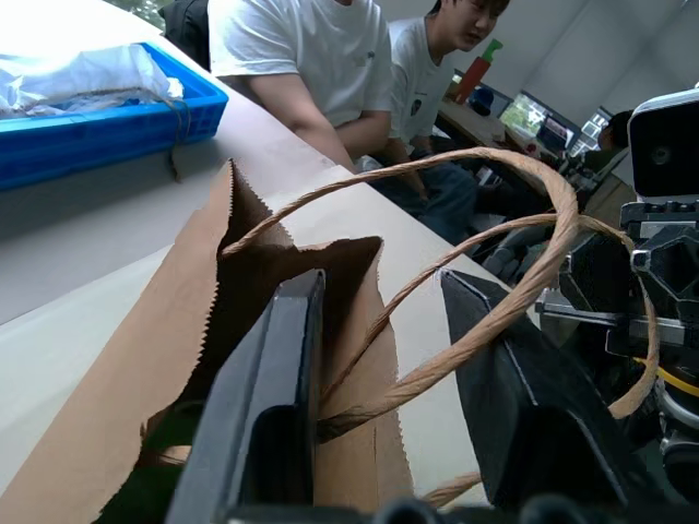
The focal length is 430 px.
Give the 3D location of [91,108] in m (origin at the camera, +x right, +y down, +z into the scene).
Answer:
(-0.228, -0.137, 0.379)

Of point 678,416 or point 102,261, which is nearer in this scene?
point 678,416

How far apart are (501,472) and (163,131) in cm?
46.5

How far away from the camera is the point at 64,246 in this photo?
309 mm

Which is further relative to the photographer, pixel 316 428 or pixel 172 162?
pixel 172 162

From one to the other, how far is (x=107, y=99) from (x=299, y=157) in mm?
290

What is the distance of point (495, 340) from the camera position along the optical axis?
71mm

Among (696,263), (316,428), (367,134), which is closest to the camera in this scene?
(316,428)

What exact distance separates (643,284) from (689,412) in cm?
10.5

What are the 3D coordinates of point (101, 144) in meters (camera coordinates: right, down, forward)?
(-0.220, -0.105, 0.381)

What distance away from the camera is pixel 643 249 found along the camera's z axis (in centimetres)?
14.2

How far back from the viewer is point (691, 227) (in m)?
0.159

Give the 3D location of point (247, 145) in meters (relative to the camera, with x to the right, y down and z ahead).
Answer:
(-0.136, -0.157, 0.581)

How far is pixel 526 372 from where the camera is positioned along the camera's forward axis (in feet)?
0.209

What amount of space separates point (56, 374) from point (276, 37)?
764mm

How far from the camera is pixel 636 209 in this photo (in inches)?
7.57

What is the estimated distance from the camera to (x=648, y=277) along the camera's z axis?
0.136 metres

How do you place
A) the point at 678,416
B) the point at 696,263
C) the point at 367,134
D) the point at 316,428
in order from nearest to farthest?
the point at 316,428, the point at 696,263, the point at 678,416, the point at 367,134

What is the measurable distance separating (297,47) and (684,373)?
875 millimetres

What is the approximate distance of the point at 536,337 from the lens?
7.0 centimetres

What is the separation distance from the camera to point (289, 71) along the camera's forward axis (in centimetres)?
82.7

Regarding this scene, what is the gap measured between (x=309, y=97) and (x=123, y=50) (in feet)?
1.559
